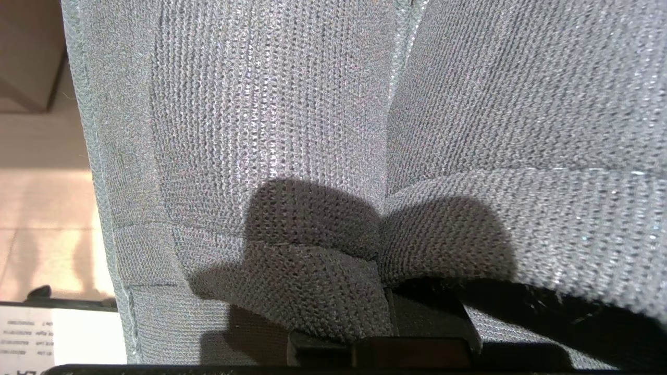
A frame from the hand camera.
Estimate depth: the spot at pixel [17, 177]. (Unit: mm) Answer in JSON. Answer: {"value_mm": 663}
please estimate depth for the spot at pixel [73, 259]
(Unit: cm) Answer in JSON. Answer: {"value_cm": 61.9}
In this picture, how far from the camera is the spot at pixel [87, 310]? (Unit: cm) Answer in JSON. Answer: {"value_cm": 37.1}
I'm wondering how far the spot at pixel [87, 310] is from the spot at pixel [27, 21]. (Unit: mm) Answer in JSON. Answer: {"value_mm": 619}
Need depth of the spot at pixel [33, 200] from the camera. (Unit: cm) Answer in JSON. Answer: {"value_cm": 65.1}
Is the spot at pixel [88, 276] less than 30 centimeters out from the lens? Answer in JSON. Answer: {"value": false}
